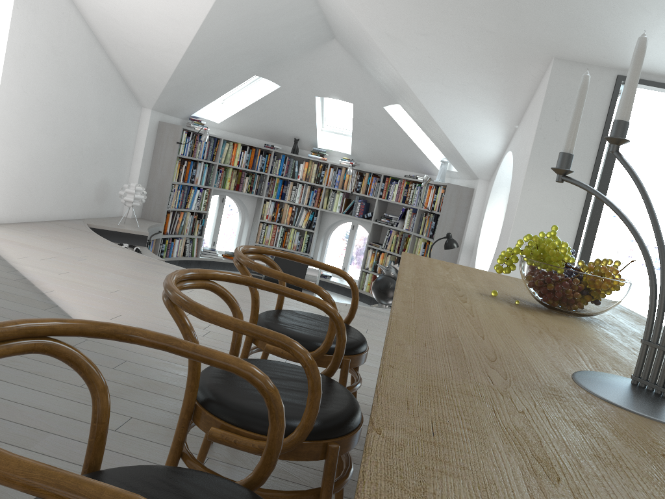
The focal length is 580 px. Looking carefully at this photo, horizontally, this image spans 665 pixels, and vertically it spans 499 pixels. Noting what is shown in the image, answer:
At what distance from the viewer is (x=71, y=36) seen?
19.2ft

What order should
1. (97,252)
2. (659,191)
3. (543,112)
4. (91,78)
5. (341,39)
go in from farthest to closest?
1. (659,191)
2. (341,39)
3. (91,78)
4. (97,252)
5. (543,112)

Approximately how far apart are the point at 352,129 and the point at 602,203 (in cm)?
474

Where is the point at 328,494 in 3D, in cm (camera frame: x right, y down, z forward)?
(-1, 63, 139)

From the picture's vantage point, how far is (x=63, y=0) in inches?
221

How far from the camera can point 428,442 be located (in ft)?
2.15

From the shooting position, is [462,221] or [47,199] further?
[462,221]

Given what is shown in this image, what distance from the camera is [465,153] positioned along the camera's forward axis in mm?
6572

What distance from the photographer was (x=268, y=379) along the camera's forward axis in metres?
1.09

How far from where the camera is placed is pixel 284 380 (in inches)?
63.5

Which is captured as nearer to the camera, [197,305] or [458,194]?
[197,305]

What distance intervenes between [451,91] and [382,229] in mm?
4003

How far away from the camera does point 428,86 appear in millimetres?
5578

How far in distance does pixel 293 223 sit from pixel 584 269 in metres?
7.73

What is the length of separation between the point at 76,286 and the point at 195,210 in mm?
4755

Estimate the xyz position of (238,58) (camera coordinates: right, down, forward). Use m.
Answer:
(-1.13, -2.07, 6.88)

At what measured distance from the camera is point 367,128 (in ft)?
28.7

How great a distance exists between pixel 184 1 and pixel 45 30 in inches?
54.3

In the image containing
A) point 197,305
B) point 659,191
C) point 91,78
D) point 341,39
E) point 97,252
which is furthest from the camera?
point 659,191

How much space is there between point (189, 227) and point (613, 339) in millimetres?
7602

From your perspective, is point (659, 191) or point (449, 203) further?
point (659, 191)

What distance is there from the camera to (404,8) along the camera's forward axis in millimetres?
4672

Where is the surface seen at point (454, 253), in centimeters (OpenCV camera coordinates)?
(157, 28, 744)
